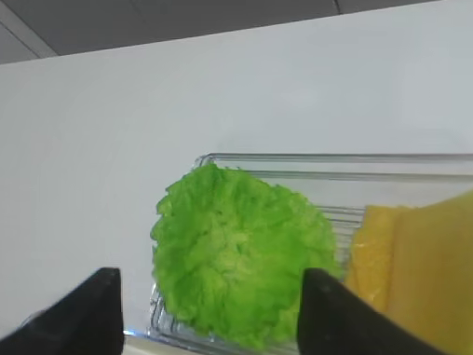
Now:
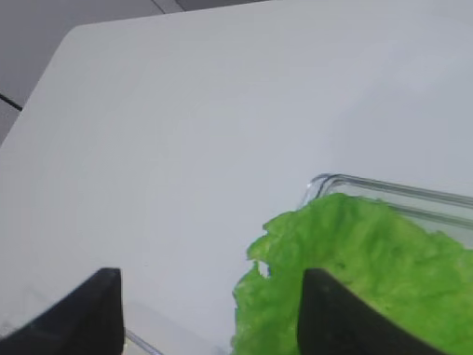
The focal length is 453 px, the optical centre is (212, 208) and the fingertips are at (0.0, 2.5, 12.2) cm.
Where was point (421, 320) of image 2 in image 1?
[271, 239]
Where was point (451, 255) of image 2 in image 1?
[285, 198]
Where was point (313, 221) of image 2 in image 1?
[197, 181]
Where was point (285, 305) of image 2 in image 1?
[185, 237]
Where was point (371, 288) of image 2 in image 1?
[239, 225]
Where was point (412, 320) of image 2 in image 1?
[266, 240]
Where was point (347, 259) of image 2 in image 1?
[222, 207]
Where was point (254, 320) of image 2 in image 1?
[166, 246]
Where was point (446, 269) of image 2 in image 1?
[283, 207]
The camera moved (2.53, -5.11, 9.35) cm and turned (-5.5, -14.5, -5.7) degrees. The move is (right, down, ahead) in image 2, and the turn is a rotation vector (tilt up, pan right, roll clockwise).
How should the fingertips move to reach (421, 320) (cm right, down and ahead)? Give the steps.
Match in image 1: (271, 239)
Lens distortion: small
Without the rotation = (271, 239) rotated by (5.5, 14.5, 5.7) degrees = (392, 208)
Shift in y = 208 − 320 = -112 px
Pixels from centre = 208 − 208 = 0 px
Depth = (focal length × move down − pixels from centre × move ahead) ÷ shift = (453 × (-5.11) − 0 × 9.35) ÷ (-112) = (-2314.83 − 0) ÷ (-112) = -2314.83 ÷ (-112) = 20.7 cm
Right of the camera = (x − centre x) × depth ÷ focal length = (421 − 212) × 20.7 ÷ 453 = 9.6 cm
Down from the camera = (y − centre y) × depth ÷ focal length = (320 − 208) × 20.7 ÷ 453 = 5.1 cm
From the fingertips = (right, down, depth) − fingertips = (9.6, 5.1, 20.7) − (0.0, 2.5, 12.2) = (9.6, 2.6, 8.5) cm
Would the fingertips close on that exact spot? no
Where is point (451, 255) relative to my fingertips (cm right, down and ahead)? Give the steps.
Match in image 1: (285, 198)
Lens distortion: small
Without the rotation = (285, 198) rotated by (5.5, 14.5, 5.7) degrees = (414, 166)
Shift in y = 166 − 255 = -89 px
Pixels from centre = 166 − 208 = -42 px
Depth = (focal length × move down − pixels from centre × move ahead) ÷ shift = (453 × (-5.11) − (-42) × 9.35) ÷ (-89) = (-2314.83 − (-392.7)) ÷ (-89) = -1922.13 ÷ (-89) = 21.6 cm
Right of the camera = (x − centre x) × depth ÷ focal length = (451 − 212) × 21.6 ÷ 453 = 11.4 cm
Down from the camera = (y − centre y) × depth ÷ focal length = (255 − 208) × 21.6 ÷ 453 = 2.2 cm
From the fingertips = (right, down, depth) − fingertips = (11.4, 2.2, 21.6) − (0.0, 2.5, 12.2) = (11.4, -0.3, 9.4) cm
Would the fingertips close on that exact spot? no
